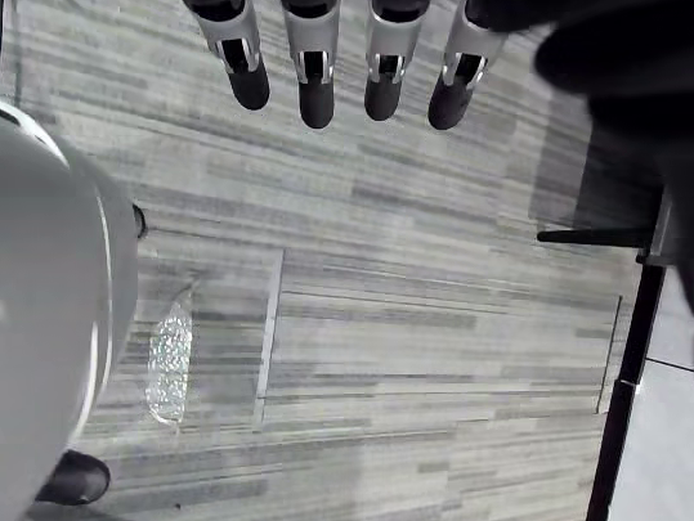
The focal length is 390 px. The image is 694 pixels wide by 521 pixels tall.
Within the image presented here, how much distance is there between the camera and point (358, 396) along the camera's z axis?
28.70 inches

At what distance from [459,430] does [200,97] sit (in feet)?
2.680

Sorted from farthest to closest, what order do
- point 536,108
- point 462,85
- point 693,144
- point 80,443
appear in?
point 536,108 > point 80,443 > point 462,85 > point 693,144

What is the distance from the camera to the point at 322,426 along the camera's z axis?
69.7cm

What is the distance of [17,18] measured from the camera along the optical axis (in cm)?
49.3

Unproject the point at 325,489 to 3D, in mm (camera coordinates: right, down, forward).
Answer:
(-39, 420, 700)

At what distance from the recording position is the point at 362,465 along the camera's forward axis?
2.414 ft

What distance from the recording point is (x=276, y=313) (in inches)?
25.75

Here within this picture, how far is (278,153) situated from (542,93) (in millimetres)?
674

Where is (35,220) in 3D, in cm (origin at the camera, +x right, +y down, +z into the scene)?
(-9.5, -1.2, 11.6)

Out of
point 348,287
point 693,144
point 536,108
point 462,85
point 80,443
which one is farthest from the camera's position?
point 536,108

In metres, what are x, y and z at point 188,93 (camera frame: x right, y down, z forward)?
(-0.239, -0.254, 0.587)

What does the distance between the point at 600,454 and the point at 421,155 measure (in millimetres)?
961

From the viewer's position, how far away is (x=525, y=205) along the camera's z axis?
3.013 ft

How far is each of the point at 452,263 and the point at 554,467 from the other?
620 mm

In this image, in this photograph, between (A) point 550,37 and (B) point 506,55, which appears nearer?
(A) point 550,37

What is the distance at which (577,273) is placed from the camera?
100.6cm

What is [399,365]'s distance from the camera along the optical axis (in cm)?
77.2

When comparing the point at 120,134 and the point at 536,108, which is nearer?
the point at 120,134

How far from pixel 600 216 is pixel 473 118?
1.581ft

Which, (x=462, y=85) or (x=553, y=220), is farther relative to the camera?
(x=553, y=220)

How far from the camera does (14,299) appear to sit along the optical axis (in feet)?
0.347

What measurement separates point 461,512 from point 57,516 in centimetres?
76.3
